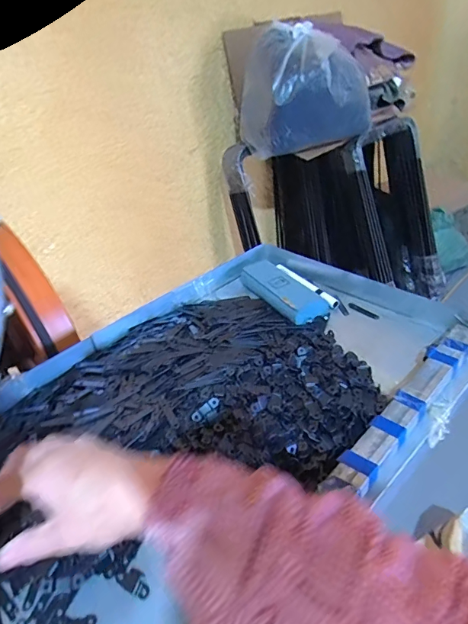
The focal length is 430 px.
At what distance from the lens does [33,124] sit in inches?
43.75

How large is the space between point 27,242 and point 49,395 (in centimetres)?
80.5

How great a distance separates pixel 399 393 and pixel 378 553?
0.759 feet

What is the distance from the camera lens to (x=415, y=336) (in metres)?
0.586

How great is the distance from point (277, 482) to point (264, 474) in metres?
0.012

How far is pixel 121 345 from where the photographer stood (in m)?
0.615

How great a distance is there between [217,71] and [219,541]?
1.456 metres

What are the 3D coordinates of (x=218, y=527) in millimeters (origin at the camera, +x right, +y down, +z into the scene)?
(-10, 135, 272)

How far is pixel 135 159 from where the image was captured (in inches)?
52.25

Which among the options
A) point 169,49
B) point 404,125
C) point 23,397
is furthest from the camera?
point 404,125

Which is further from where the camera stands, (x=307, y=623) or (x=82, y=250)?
(x=82, y=250)

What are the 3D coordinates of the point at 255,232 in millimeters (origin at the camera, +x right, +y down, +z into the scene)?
(77, -281, 1532)

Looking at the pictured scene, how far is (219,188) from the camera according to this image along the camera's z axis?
1595 millimetres

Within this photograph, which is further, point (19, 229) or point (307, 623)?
point (19, 229)

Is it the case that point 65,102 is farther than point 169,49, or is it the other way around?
point 169,49

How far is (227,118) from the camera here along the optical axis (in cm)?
148.1

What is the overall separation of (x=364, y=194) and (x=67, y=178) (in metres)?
0.952

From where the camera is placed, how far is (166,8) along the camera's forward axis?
3.958 ft

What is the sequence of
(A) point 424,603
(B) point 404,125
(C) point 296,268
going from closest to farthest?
(A) point 424,603 < (C) point 296,268 < (B) point 404,125

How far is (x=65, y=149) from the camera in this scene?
1.187 metres

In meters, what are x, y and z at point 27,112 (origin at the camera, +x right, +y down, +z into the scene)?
(-0.518, -0.501, 1.090)

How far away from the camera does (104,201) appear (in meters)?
1.321

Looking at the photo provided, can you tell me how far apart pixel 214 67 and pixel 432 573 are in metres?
1.473
